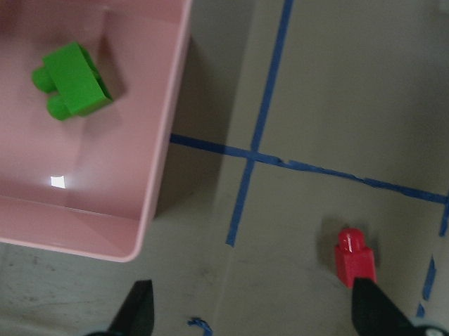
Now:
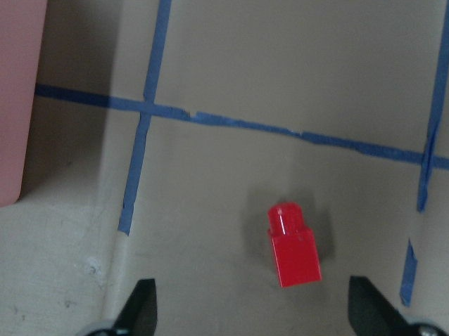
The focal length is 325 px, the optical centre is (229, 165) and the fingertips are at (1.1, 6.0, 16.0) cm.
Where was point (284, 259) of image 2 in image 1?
[351, 269]
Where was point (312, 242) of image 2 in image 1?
[371, 258]
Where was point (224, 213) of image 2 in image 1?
[304, 233]
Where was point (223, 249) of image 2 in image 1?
[301, 259]
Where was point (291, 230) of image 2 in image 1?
[355, 248]
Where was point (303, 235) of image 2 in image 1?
[365, 253]
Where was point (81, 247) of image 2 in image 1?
[197, 255]
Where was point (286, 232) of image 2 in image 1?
[352, 250]
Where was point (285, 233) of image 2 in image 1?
[351, 250]
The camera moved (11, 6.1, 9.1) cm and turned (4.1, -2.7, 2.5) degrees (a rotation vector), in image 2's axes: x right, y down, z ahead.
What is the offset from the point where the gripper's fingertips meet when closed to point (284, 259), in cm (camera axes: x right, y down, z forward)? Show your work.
Match in image 1: (351, 269)
Lens distortion: small
With the camera's turn undone = (351, 269) rotated by (-4.1, 2.7, -2.5) degrees = (377, 292)
Parallax in x = 377 - 284 = 93 px
Pixels from centre = 377 - 229 = 148 px
Depth = (focal length * move right - pixels from centre * move ahead) / parallax = (325 * 11 - 148 * 9.1) / 93 = (3575 - 1346.8) / 93 = 2228.2 / 93 = 24.0 cm
Right of the camera = (x - centre x) * depth / focal length = (284 - 229) * 24.0 / 325 = 4.1 cm
Down from the camera = (y - centre y) * depth / focal length = (259 - 165) * 24.0 / 325 = 6.9 cm
Offset = (right, down, depth) - fingertips = (4.1, 6.9, 24.0) - (1.1, 6.0, 16.0) = (3.0, 0.9, 8.0) cm
Would the fingertips close on that exact spot? no
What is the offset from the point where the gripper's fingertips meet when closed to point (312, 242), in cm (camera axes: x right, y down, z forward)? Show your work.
Match in image 1: (371, 258)
Lens distortion: small
With the camera's turn undone = (371, 258) rotated by (-4.1, 2.7, -2.5) degrees = (398, 279)
Parallax in x = 398 - 312 = 86 px
Pixels from centre = 398 - 229 = 169 px
Depth = (focal length * move right - pixels from centre * move ahead) / parallax = (325 * 11 - 169 * 9.1) / 86 = (3575 - 1537.9) / 86 = 2037.1 / 86 = 23.7 cm
Right of the camera = (x - centre x) * depth / focal length = (312 - 229) * 23.7 / 325 = 6.1 cm
Down from the camera = (y - centre y) * depth / focal length = (242 - 165) * 23.7 / 325 = 5.6 cm
Offset = (right, down, depth) - fingertips = (6.1, 5.6, 23.7) - (1.1, 6.0, 16.0) = (5.0, -0.4, 7.7) cm
Would the fingertips close on that exact spot? no
